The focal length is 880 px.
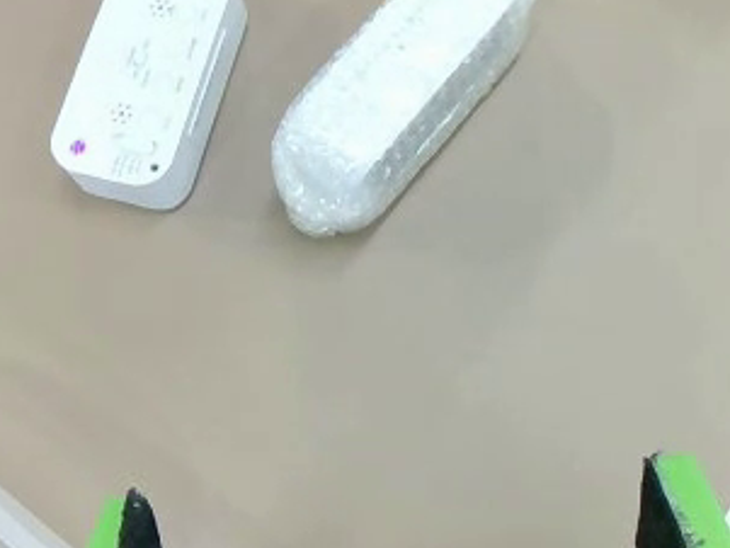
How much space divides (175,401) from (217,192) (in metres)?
0.115

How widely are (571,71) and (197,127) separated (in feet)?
0.692

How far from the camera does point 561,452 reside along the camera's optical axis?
439 millimetres

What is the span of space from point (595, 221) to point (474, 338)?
0.301 feet

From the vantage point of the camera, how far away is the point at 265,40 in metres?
0.492

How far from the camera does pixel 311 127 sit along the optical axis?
1.304 ft

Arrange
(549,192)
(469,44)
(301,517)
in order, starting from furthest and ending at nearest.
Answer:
(549,192) > (301,517) > (469,44)

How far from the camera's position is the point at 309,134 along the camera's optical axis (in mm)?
397

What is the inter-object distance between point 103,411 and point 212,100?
0.585ft

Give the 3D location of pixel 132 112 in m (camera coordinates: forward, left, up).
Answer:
(0.436, 0.120, 0.083)

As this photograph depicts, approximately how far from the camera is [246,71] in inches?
19.26

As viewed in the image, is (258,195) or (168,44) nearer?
(168,44)

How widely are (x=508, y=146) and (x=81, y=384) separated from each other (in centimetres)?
26.6

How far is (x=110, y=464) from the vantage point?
0.446m

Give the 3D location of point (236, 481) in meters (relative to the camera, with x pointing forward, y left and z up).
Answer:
(0.442, 0.066, -0.107)

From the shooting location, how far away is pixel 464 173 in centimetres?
47.1

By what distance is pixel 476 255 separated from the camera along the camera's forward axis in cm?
46.2

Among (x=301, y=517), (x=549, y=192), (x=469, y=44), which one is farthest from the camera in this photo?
(x=549, y=192)

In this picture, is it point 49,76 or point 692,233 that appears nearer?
point 692,233

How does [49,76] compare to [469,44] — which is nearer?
[469,44]

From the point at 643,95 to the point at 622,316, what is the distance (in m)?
0.128

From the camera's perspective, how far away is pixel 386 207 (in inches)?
17.82

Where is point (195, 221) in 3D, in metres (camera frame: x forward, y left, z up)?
(0.472, 0.092, 0.028)
